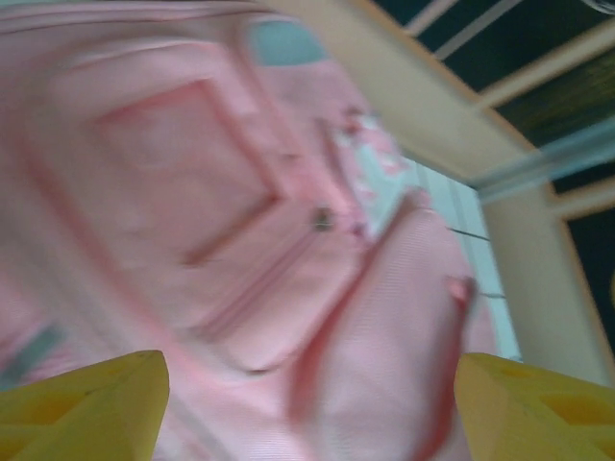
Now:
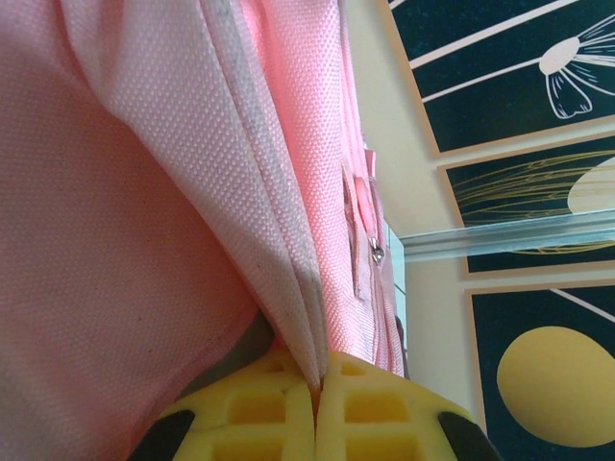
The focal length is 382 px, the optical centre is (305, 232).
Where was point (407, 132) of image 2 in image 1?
[434, 90]
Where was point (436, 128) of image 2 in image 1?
[463, 76]
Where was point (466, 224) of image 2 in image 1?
[539, 147]
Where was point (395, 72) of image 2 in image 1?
[396, 45]
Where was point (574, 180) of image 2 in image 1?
out of view
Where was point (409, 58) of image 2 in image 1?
[405, 27]
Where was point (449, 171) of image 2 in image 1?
[496, 108]
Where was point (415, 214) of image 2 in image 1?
[477, 156]
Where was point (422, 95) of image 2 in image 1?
[434, 54]
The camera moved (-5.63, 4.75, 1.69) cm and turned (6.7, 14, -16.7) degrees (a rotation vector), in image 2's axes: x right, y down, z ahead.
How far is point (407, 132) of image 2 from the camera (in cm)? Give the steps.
In image 1: (434, 90)
Lens distortion: small
With the camera's turn undone = (434, 90) rotated by (-6.7, -14, 16.7) degrees = (361, 171)
Disparity in x = 361 - 407 = -46 px
Pixels from centre = 361 - 305 = 56 px
Depth = (focal length * move right - pixels from centre * move ahead) / disparity = (382 * (-5.63) - 56 * 1.69) / (-46) = (-2150.66 - 94.64) / (-46) = -2245.3 / (-46) = 48.8 cm
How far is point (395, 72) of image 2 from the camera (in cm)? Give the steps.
In image 1: (396, 45)
Lens distortion: small
With the camera's turn undone = (396, 45) rotated by (-6.7, -14, 16.7) degrees = (340, 121)
Disparity in x = 340 - 395 = -55 px
Pixels from centre = 340 - 305 = 35 px
Depth = (focal length * move right - pixels from centre * move ahead) / disparity = (382 * (-5.63) - 35 * 1.69) / (-55) = (-2150.66 - 59.15) / (-55) = -2209.81 / (-55) = 40.2 cm
